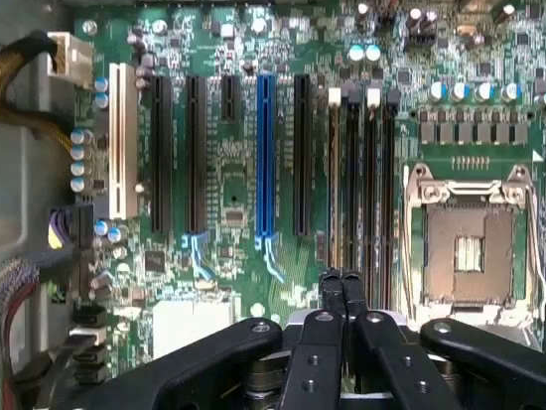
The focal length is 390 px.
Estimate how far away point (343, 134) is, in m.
0.222
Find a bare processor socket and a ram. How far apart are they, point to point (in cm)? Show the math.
Bare processor socket: pixel (470, 242), depth ≈ 22.1 cm
Ram: pixel (333, 183), depth ≈ 22.3 cm
Offset in the image plane ≈ 8.5 cm
Depth offset = 22.3 - 22.1 = 0.2 cm
Straight-line distance = √(offset in the image plane² + depth offset²) = √(8.5² + 0.2²) = 8.5 cm
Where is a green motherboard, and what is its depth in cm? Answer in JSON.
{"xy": [232, 183], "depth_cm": 22.8}
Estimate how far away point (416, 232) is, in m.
0.222
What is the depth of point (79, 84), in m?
0.225
